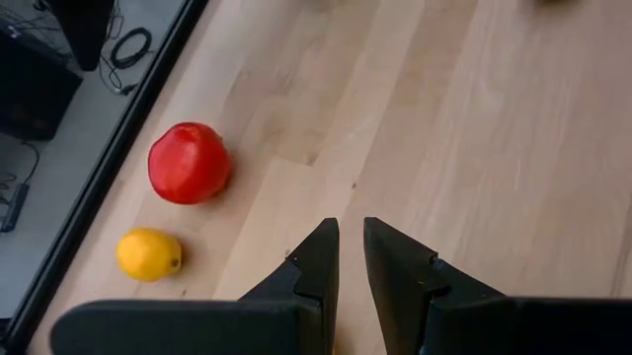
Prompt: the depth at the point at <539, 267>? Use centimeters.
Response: 22.3 centimeters

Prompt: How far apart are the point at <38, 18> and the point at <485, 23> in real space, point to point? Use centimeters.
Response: 304.9 centimeters

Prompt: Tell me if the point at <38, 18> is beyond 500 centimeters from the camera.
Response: No

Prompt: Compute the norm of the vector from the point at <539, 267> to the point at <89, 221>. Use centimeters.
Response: 46.9 centimeters

